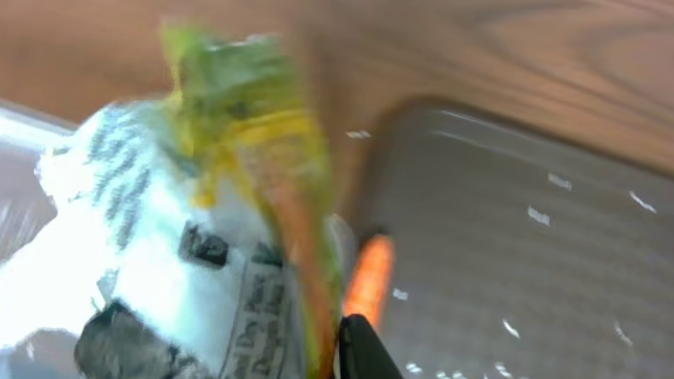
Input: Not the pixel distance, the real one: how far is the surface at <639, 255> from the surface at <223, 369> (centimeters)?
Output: about 32.9 cm
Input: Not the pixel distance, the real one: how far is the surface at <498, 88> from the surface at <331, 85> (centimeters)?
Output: about 12.4 cm
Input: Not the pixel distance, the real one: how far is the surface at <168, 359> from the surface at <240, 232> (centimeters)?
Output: about 2.9 cm
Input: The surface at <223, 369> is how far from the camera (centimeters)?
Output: about 9.3 cm
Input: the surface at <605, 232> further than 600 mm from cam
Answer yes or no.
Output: no
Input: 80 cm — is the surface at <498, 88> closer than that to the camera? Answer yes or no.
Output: yes
